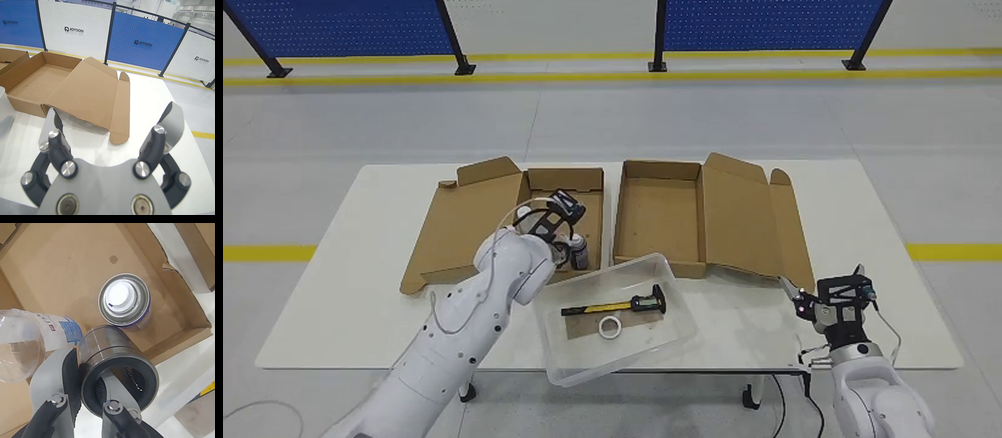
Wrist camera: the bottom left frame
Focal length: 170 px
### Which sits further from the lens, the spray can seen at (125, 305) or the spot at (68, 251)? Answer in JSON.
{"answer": "spot at (68, 251)"}

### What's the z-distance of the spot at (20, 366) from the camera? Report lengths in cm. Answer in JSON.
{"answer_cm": 13.6}

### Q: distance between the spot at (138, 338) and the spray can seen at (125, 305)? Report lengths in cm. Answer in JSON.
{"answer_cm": 11.2}

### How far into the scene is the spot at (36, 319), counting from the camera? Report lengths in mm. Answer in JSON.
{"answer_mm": 159}

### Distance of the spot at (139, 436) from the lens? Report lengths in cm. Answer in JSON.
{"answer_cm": 7.0}

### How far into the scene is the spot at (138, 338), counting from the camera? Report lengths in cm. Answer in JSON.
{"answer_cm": 24.0}

